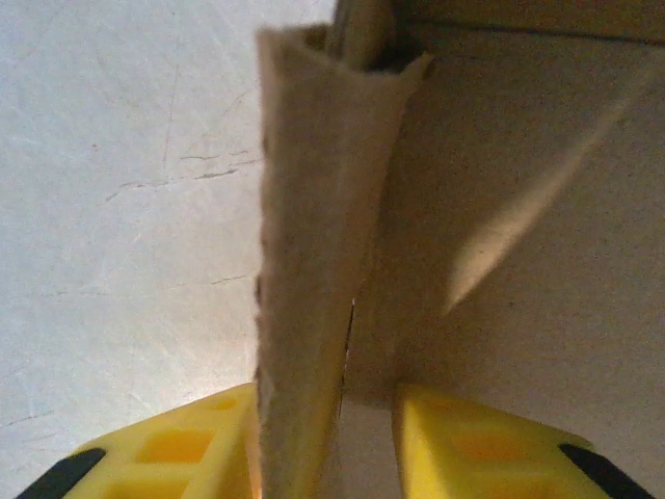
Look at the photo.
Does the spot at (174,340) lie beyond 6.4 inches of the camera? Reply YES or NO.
NO.
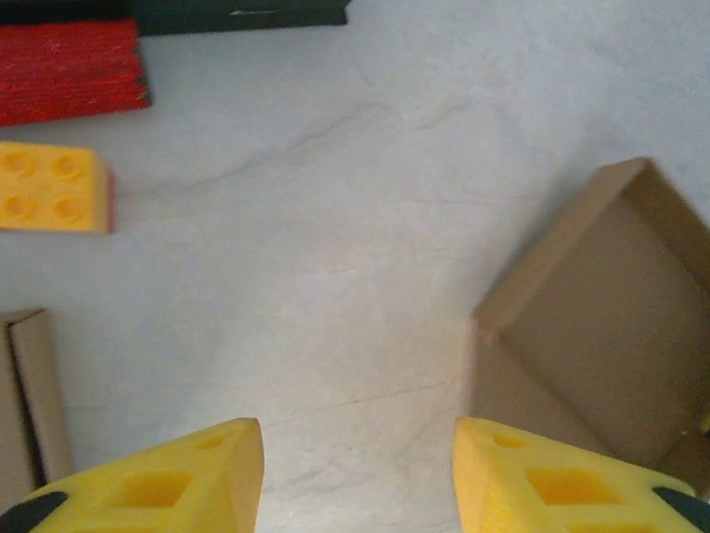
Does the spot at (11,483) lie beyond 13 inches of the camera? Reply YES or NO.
NO.
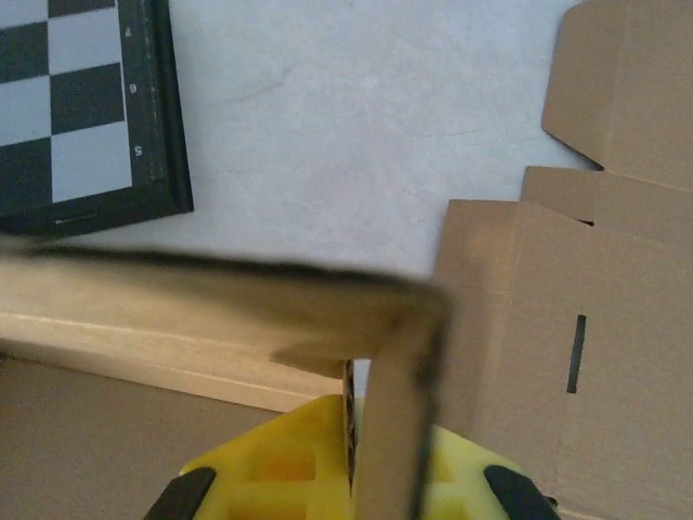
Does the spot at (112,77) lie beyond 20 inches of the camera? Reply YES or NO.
NO.
